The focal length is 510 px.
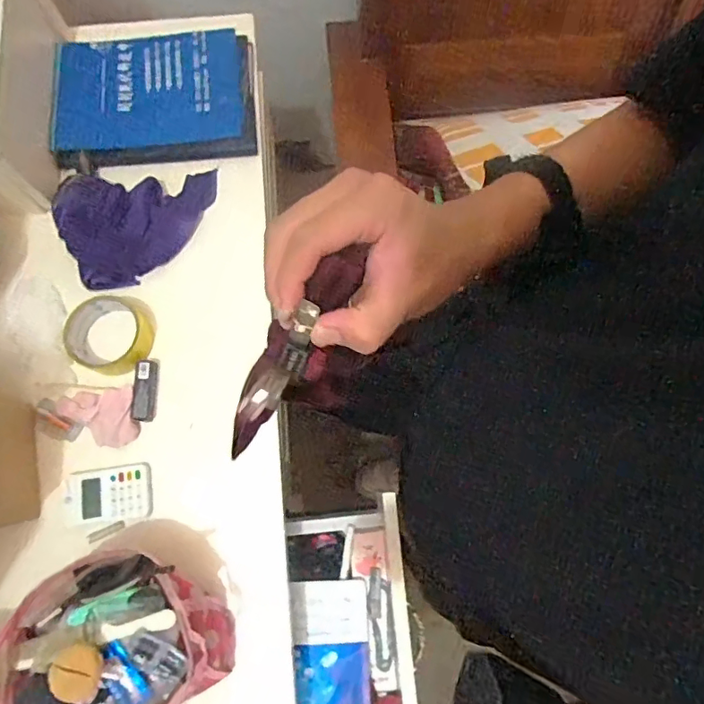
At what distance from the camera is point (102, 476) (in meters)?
0.551

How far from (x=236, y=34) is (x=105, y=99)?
0.616 feet

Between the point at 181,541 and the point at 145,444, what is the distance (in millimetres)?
112

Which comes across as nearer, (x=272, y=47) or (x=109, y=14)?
(x=109, y=14)

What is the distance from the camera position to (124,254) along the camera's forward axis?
0.605 meters

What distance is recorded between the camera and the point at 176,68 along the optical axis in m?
0.655

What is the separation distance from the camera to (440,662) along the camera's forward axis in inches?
24.43

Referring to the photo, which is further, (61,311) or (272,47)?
(272,47)

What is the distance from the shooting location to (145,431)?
575 millimetres

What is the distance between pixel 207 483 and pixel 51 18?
23.60 inches

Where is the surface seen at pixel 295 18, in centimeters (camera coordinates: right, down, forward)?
(-11.0, -64.6, 99.4)

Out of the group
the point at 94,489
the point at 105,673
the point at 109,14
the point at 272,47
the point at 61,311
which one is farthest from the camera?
the point at 272,47

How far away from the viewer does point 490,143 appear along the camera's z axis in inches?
28.24

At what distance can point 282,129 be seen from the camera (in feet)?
3.882

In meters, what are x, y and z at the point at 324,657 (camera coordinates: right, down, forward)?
(-0.032, 0.353, 0.593)

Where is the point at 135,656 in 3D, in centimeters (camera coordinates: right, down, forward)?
(-18.6, 26.2, 44.2)

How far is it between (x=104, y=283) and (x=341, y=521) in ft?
1.310

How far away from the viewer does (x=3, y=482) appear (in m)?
0.545

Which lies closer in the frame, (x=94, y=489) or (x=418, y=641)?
(x=94, y=489)

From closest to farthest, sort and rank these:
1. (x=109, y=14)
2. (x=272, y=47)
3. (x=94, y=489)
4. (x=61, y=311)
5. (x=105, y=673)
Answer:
1. (x=105, y=673)
2. (x=94, y=489)
3. (x=61, y=311)
4. (x=109, y=14)
5. (x=272, y=47)

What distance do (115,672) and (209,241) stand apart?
1.517ft

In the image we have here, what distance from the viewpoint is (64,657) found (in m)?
0.428

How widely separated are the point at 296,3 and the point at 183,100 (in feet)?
1.553
